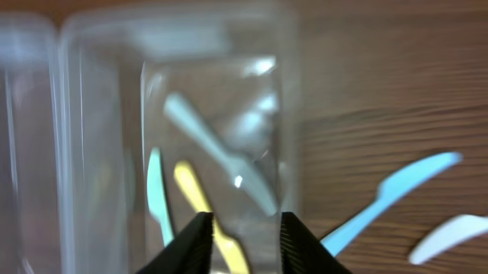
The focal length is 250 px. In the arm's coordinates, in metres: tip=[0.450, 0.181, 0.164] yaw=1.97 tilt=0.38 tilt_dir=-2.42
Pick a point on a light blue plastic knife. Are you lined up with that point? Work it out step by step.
Light blue plastic knife: at (402, 182)
Going straight down, the gripper lands at: (262, 156)
Error right in the image ~ 0.143 m
Error up in the image ~ -0.022 m
Image right, in the arm's axes = (cos(yaw), sin(yaw)) = (cos(1.97), sin(1.97)) = (-0.389, 0.921)
Image up, in the arm's axes = (-sin(yaw), cos(yaw)) = (-0.921, -0.389)
Move = error right * image right + error up * image up = 0.143 * (-0.389, 0.921) + (-0.022) * (-0.921, -0.389) = (-0.035, 0.140) m
Target = tip + move = (0.450, 0.181) + (-0.035, 0.140) = (0.415, 0.321) m
Length of the move = sqrt((-0.035)**2 + 0.140**2) = 0.144 m
Lined up (within 0.02 m)? 0.144 >= 0.02, so no
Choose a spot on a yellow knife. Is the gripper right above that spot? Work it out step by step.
Yellow knife: at (185, 177)
Going straight down, the gripper lands at: (262, 156)
Error right in the image ~ -0.087 m
Error up in the image ~ -0.025 m
Image right, in the arm's axes = (cos(yaw), sin(yaw)) = (cos(1.97), sin(1.97)) = (-0.389, 0.921)
Image up, in the arm's axes = (-sin(yaw), cos(yaw)) = (-0.921, -0.389)
Move = error right * image right + error up * image up = -0.087 * (-0.389, 0.921) + (-0.025) * (-0.921, -0.389) = (0.057, -0.070) m
Target = tip + move = (0.450, 0.181) + (0.057, -0.070) = (0.507, 0.111) m
Length of the move = sqrt(0.057**2 + (-0.070)**2) = 0.090 m
Lined up (within 0.02 m)? 0.090 >= 0.02, so no
